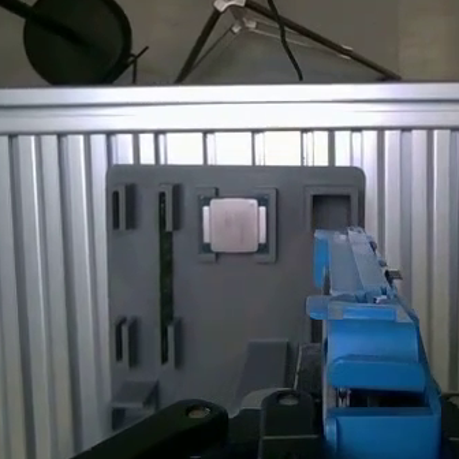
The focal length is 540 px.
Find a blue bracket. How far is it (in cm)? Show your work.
Location: (381, 396)
Opposite edges: (324, 375), (427, 361)
Span in the image = √((427 - 324)² + (375 - 361)²) = 104 px
True span ≈ 2.2 cm
Distance from the camera = focal length × true span / span in the image = 540 × 2.2 / 104 = 11.4 cm
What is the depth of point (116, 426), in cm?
40.8
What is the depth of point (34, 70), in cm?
116.6
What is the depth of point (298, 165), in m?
0.437
